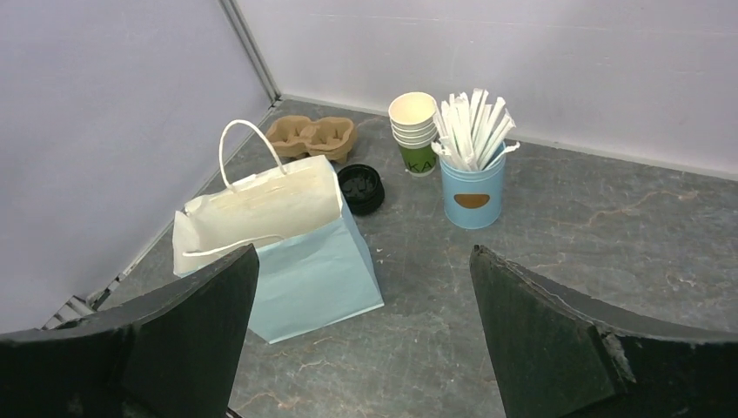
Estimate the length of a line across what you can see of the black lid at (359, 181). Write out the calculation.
Physical size: about 10.2 cm
Edge pixels: (354, 164), (370, 212)
Size in pixels = sqrt((370 - 354)^2 + (212 - 164)^2) = 51 px
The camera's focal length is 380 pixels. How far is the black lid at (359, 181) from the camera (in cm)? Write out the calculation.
Depth = focal length * physical size / size in pixels = 380 * 10.2 / 51 = 76.0 cm
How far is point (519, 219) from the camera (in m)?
0.688
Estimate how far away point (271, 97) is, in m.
1.130
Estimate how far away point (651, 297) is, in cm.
56.0
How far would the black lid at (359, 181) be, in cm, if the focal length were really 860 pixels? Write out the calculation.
Depth = focal length * physical size / size in pixels = 860 * 10.2 / 51 = 172.0 cm
